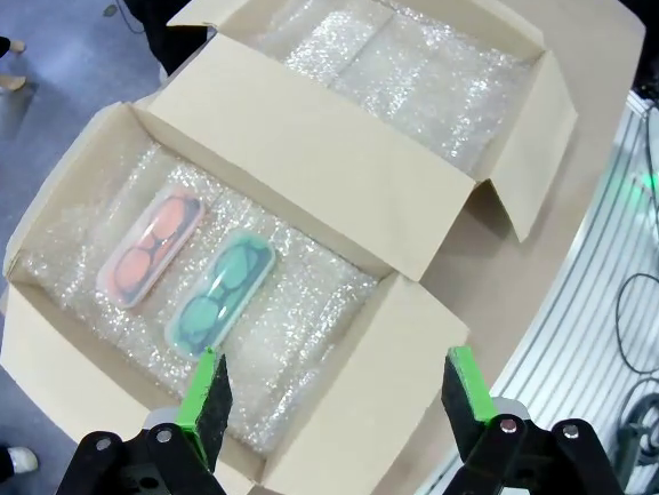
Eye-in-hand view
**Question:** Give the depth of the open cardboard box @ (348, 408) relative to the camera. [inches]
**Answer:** Approx. 14.4 inches.

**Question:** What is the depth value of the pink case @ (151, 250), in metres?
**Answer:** Approx. 0.482 metres.

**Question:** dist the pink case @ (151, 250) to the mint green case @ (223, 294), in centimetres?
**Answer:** Approx. 10.9 centimetres.

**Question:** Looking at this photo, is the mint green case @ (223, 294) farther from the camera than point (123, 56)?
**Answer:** No.

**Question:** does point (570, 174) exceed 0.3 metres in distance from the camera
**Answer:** Yes.

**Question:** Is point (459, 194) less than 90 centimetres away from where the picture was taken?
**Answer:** Yes.

